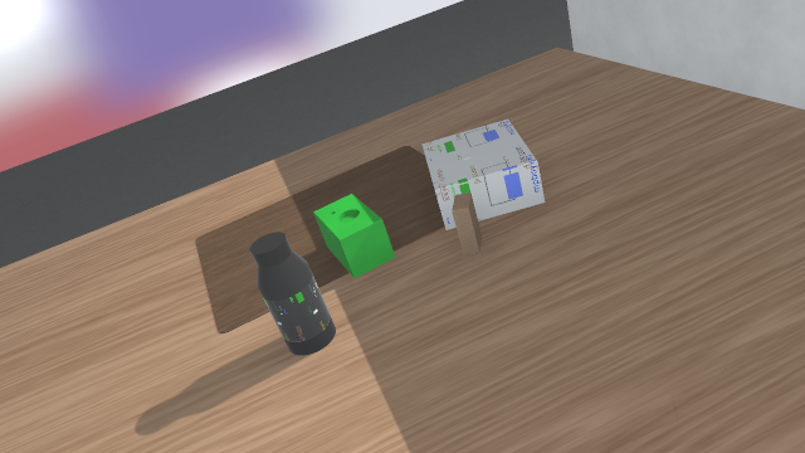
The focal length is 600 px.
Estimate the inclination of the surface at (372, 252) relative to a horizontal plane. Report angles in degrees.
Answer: 90°
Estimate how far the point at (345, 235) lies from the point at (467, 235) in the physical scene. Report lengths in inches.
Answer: 4.5 inches
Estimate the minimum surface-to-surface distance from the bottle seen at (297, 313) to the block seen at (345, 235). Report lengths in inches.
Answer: 2.3 inches
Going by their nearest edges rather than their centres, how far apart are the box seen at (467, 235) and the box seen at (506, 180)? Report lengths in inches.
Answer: 0.9 inches
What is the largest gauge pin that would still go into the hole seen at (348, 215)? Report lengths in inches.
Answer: 0.9 inches
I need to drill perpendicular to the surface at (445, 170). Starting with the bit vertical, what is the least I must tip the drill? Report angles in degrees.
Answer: 0°
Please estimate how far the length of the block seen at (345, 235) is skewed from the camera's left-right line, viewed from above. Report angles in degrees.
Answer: 63°
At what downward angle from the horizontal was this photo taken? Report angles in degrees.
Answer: 29°
